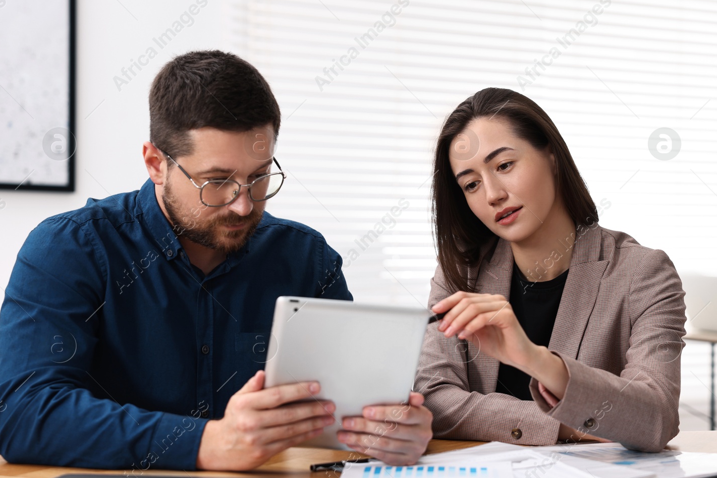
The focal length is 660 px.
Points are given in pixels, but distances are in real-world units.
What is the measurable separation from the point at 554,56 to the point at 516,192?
2214mm

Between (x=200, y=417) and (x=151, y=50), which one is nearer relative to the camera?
(x=200, y=417)

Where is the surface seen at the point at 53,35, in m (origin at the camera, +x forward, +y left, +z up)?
(2.74, 1.26, 0.84)

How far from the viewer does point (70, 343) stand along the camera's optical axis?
1.23 meters

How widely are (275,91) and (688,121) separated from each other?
7.82ft

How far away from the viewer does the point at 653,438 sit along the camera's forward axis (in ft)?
3.88

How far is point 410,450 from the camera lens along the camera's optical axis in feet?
3.54

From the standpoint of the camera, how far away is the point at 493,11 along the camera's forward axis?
3406 millimetres

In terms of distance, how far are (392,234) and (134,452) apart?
2234 mm

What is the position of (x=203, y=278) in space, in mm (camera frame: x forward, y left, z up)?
(1471, 346, -87)

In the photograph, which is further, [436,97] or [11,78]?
[436,97]

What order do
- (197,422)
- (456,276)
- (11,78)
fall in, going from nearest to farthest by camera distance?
(197,422)
(456,276)
(11,78)

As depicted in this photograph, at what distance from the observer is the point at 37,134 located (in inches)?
107

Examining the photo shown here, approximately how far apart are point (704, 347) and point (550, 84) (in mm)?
1753

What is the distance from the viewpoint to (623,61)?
3654 millimetres

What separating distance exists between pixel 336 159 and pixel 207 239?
5.75 feet

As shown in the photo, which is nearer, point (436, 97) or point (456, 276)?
point (456, 276)

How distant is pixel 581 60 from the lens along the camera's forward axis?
358 cm

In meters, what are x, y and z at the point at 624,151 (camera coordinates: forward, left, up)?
(3.62, -1.46, 0.48)

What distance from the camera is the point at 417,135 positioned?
3.23 metres

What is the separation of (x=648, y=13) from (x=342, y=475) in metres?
3.53

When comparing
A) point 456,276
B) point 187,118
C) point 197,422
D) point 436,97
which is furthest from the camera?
point 436,97

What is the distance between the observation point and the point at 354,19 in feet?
10.3
